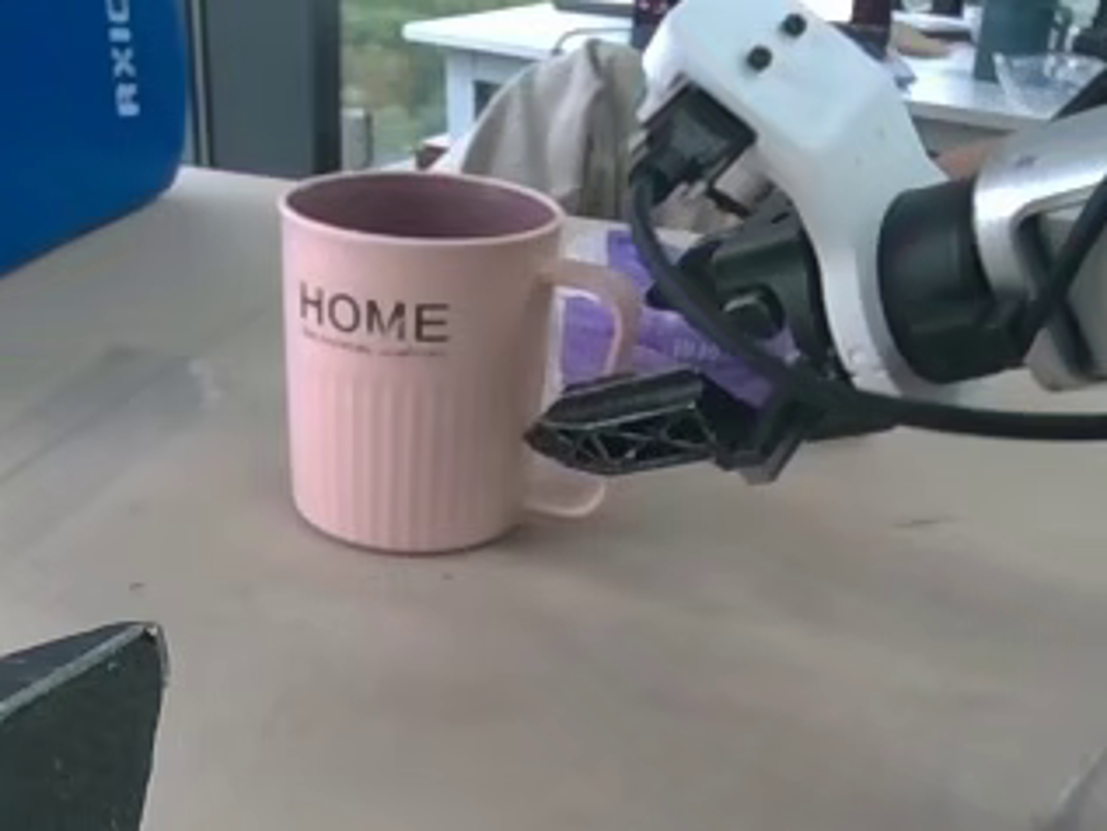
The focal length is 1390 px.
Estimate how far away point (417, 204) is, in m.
0.388
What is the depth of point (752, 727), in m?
0.327
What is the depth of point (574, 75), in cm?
105.7
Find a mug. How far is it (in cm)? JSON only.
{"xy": [420, 361], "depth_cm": 34.7}
